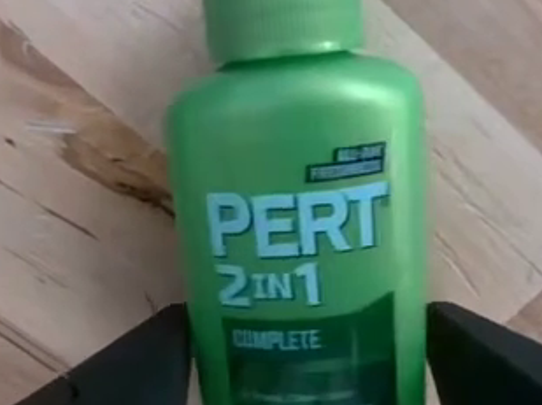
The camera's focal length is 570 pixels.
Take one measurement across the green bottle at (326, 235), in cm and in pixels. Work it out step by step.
Actual size ≈ 3.6 cm
Opposite edges: (182, 241), (425, 231)
Size in pixels = √((425 − 182)² + (241 − 231)²) = 243 px
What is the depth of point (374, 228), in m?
0.080
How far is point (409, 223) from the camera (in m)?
0.083
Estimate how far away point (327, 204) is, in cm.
7.7
